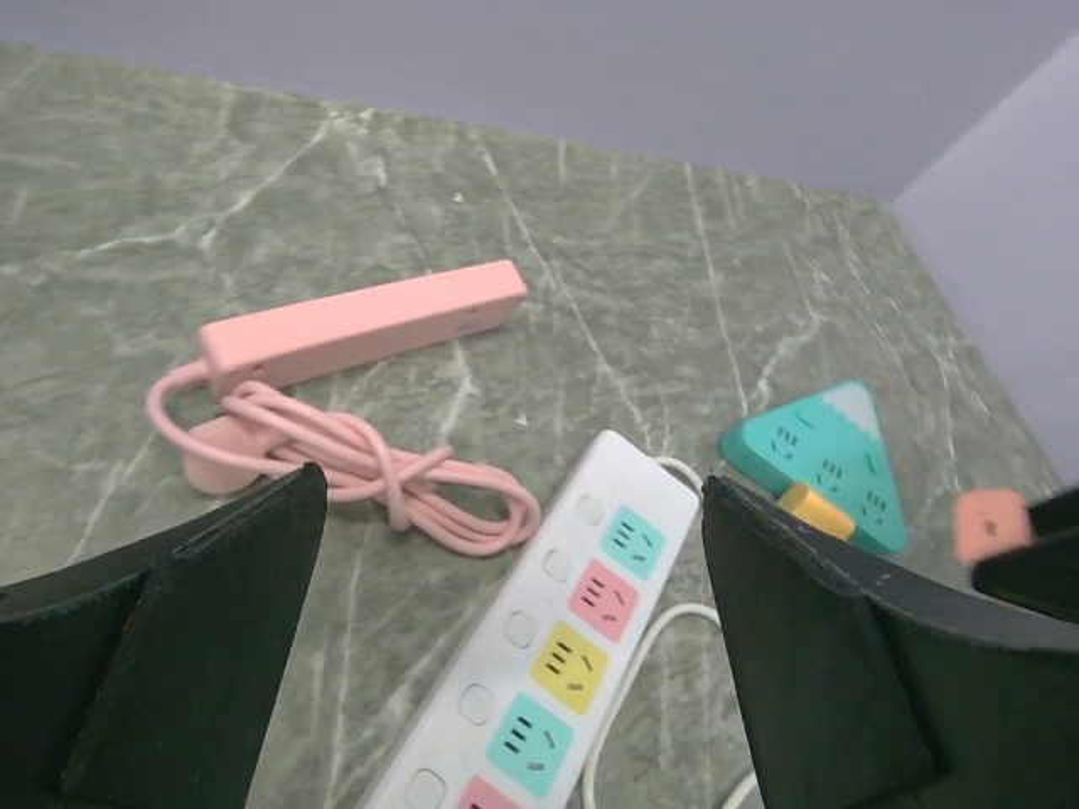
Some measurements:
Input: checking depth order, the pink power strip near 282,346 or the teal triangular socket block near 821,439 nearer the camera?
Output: pink power strip
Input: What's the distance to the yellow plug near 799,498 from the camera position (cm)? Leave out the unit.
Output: 44.8
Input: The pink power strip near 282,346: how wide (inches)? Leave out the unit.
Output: 1.7
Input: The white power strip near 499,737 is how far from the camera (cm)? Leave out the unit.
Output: 30.0
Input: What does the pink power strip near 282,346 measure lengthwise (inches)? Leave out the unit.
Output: 7.7
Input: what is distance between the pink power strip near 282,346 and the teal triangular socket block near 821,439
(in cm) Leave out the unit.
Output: 37.7
